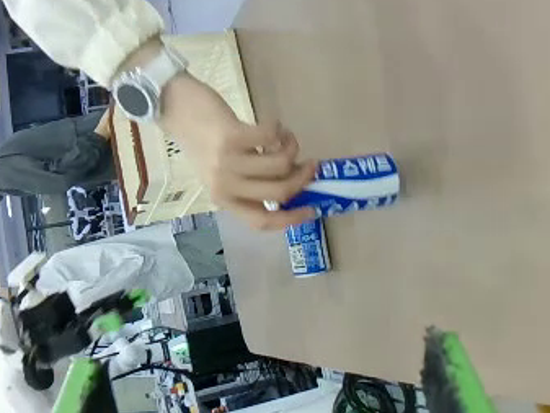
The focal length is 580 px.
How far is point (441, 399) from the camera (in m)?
0.122
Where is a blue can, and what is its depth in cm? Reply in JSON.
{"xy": [350, 183], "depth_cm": 55.4}
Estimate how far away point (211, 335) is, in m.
3.124
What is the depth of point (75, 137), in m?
2.074
